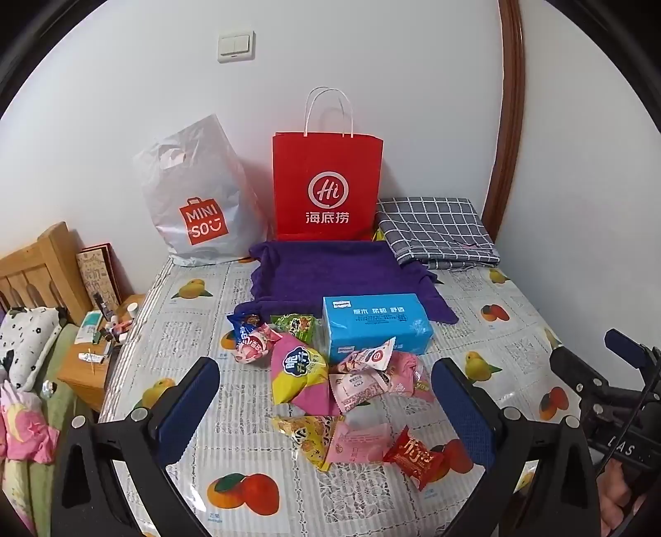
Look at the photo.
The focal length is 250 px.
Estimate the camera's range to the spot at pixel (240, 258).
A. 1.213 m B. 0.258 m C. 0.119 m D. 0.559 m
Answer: D
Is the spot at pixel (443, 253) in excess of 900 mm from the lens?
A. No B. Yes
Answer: A
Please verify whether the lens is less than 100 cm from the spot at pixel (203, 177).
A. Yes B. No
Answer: A
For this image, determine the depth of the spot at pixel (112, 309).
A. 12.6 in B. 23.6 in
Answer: B
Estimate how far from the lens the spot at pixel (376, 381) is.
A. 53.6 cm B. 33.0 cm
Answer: B
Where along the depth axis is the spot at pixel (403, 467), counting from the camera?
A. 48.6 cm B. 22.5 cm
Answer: B
